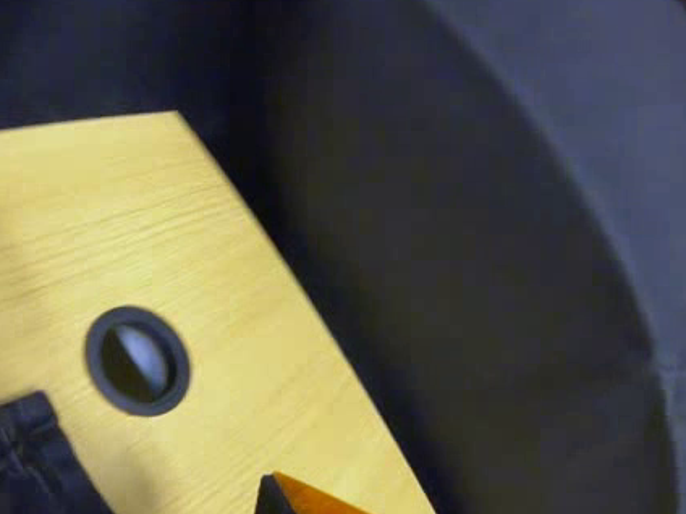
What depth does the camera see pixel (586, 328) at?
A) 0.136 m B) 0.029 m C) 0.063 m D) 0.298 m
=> D) 0.298 m
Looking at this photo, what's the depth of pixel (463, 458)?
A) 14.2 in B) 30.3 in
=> A) 14.2 in
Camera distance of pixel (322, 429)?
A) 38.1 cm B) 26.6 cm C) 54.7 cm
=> A) 38.1 cm
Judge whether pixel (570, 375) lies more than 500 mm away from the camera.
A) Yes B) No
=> B) No
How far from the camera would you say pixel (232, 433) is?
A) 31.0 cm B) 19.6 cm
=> A) 31.0 cm
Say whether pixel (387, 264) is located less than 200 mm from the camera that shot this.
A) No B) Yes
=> A) No
